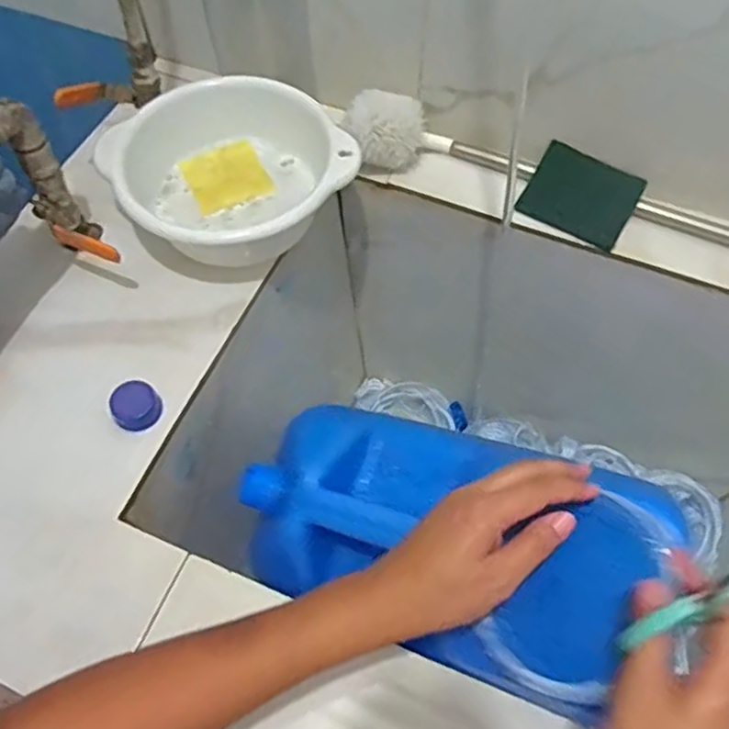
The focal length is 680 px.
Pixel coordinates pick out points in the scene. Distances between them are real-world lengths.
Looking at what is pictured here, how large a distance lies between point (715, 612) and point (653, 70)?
0.465 meters

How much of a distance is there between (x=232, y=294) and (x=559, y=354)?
1.463 feet

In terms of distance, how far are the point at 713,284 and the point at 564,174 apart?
17.8cm

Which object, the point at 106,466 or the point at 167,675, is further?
the point at 106,466

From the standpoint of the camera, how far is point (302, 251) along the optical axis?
671 mm

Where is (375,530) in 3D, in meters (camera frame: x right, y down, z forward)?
(0.008, 0.120, 0.490)

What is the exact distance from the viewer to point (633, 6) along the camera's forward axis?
1.853 ft

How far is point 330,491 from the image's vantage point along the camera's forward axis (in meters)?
0.490

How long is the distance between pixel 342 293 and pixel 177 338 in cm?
28.6

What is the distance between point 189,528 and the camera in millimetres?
615

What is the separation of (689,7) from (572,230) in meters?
0.206

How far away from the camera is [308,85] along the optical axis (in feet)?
2.314

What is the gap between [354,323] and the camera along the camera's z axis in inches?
36.40

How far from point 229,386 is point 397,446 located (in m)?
0.183

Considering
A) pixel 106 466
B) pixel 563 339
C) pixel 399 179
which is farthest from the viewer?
pixel 563 339

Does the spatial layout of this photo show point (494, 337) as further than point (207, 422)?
Yes

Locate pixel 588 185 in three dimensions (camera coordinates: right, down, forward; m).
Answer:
(0.222, -0.176, 0.666)

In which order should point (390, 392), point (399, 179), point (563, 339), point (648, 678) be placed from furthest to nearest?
point (390, 392)
point (563, 339)
point (399, 179)
point (648, 678)

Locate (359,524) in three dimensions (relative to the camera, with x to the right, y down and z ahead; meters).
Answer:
(-0.004, 0.116, 0.488)

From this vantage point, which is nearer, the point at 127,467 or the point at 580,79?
the point at 127,467

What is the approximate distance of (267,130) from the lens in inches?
26.86

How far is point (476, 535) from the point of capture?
37.1 centimetres

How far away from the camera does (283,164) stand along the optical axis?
0.681 m
